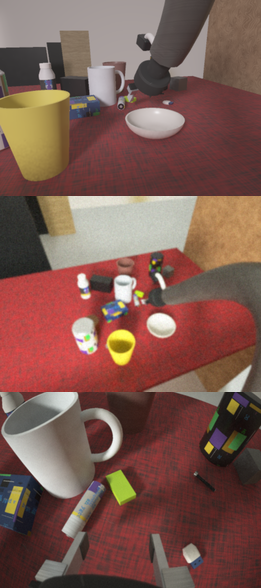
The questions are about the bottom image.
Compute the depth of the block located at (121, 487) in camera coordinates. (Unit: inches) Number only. 6.2
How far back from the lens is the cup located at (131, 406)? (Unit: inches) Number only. 6.4
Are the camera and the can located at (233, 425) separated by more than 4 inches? Yes
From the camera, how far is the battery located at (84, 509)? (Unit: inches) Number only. 5.4
